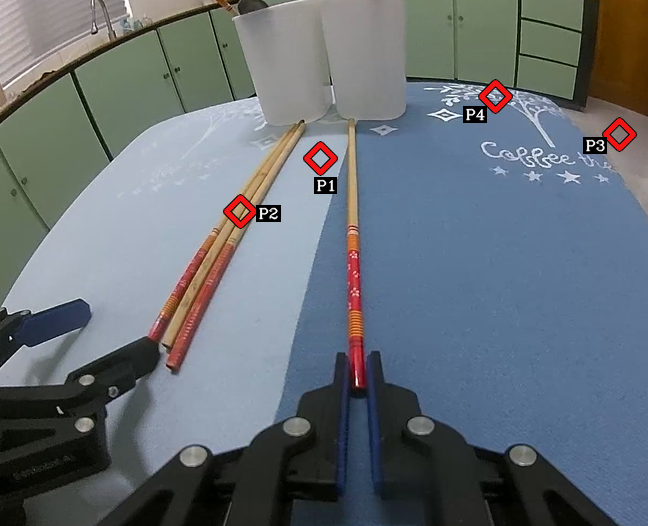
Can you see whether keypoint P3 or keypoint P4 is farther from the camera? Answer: keypoint P3
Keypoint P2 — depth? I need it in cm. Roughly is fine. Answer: 21 cm
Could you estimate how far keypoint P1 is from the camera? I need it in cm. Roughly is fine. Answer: 24 cm
